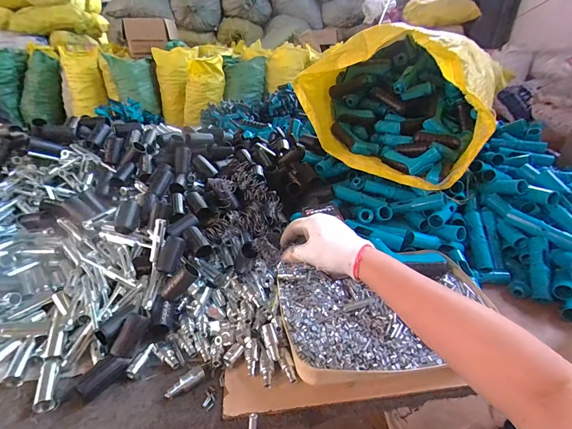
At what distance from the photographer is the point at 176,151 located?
29.22 inches

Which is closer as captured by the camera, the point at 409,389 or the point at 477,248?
the point at 409,389

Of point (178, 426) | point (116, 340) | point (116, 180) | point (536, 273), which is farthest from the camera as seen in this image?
point (116, 180)

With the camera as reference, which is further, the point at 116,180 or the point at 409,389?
the point at 116,180

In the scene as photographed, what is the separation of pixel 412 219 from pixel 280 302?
34.9 cm

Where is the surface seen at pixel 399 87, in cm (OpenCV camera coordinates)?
(29.4, -32.8, 81.1)

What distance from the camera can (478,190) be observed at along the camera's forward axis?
2.432 ft

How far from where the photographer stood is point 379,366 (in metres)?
0.431

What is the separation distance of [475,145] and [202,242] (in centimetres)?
57.1

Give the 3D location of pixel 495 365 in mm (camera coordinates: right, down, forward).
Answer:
(207, 149, 311)

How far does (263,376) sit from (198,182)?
0.445 m

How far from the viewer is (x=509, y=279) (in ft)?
2.084

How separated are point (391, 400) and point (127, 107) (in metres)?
2.676

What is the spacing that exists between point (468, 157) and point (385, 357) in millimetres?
440

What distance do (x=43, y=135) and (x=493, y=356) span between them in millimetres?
904

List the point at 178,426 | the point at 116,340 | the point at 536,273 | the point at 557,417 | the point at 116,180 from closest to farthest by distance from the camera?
the point at 557,417
the point at 178,426
the point at 116,340
the point at 536,273
the point at 116,180

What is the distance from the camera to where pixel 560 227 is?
0.644 metres

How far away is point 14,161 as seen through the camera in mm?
724

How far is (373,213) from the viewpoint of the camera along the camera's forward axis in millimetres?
659

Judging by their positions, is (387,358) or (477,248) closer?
(387,358)

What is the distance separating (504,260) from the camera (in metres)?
0.660

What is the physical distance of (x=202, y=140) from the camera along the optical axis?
78.0cm

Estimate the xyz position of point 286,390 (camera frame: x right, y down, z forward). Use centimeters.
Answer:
(0.1, 24.6, 43.9)
